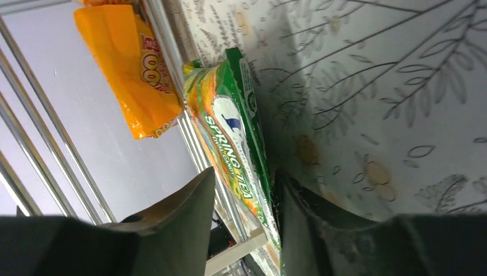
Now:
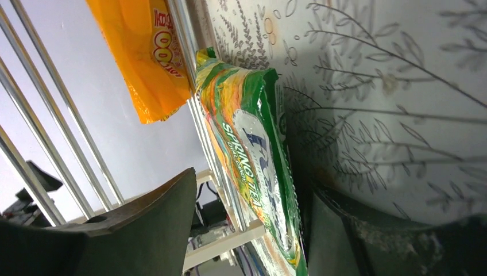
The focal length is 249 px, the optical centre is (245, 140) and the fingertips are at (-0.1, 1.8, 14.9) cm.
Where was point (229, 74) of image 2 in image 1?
[208, 71]
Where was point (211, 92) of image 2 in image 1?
[194, 91]
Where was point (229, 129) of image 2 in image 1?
[211, 121]
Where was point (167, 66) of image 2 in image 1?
[156, 86]
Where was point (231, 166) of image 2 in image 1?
[220, 163]
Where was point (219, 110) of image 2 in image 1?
[201, 104]
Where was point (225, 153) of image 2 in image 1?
[213, 151]
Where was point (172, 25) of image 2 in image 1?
[158, 49]
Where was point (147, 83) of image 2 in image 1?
[138, 99]
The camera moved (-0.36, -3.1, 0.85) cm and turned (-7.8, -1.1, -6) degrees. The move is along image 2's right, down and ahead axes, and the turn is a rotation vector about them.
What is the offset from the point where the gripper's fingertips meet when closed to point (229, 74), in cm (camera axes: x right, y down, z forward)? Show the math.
Same point in image 1: (208, 71)
Lens distortion: small
Without the rotation = (208, 71) rotated by (7.8, 1.1, 6) degrees = (221, 30)
Shift in y = 30 − 74 = -44 px
Pixels from centre = 30 − 140 = -110 px
Depth = (focal length × move down − pixels from centre × move ahead) ÷ shift = (249 × (-3.1) − (-110) × 0.85) ÷ (-44) = (-771.9 − (-93.5)) ÷ (-44) = -678.4 ÷ (-44) = 15.4 cm
Right of the camera = (x − centre x) × depth ÷ focal length = (229 − 245) × 15.4 ÷ 249 = -1.0 cm
Down from the camera = (y − centre y) × depth ÷ focal length = (74 − 140) × 15.4 ÷ 249 = -4.1 cm
Offset = (right, down, depth) − fingertips = (-1.0, -4.1, 15.4) − (-0.1, 1.8, 14.9) = (-0.9, -5.9, 0.5) cm
If I closed now, would that point be between the fingertips? no
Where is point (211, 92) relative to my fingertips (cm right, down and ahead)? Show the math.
Same point in image 1: (194, 91)
Lens distortion: small
Without the rotation = (194, 91) rotated by (7.8, 1.1, 6) degrees = (204, 50)
Shift in y = 50 − 92 = -42 px
Pixels from centre = 50 − 140 = -90 px
Depth = (focal length × move down − pixels from centre × move ahead) ÷ shift = (249 × (-3.1) − (-90) × 0.85) ÷ (-42) = (-771.9 − (-76.5)) ÷ (-42) = -695.4 ÷ (-42) = 16.6 cm
Right of the camera = (x − centre x) × depth ÷ focal length = (211 − 245) × 16.6 ÷ 249 = -2.3 cm
Down from the camera = (y − centre y) × depth ÷ focal length = (92 − 140) × 16.6 ÷ 249 = -3.2 cm
Offset = (right, down, depth) − fingertips = (-2.3, -3.2, 16.6) − (-0.1, 1.8, 14.9) = (-2.2, -5.0, 1.7) cm
If I closed now, would that point be between the fingertips? no
